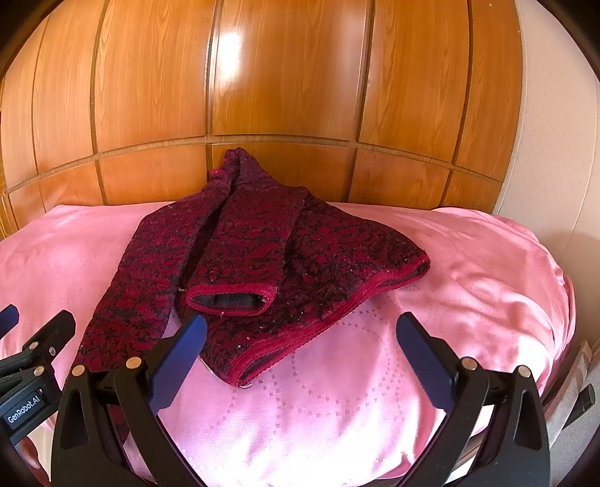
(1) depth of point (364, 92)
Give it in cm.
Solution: Point (364, 92) sits about 46.0cm away.
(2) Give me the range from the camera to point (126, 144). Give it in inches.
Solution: Maybe 17.4in.
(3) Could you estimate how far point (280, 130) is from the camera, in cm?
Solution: That's 51.2cm.
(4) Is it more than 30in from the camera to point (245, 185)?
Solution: nope
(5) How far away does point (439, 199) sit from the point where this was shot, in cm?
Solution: Somewhere near 70.1cm.
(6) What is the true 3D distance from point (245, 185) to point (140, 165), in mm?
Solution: That's roughly 329mm.
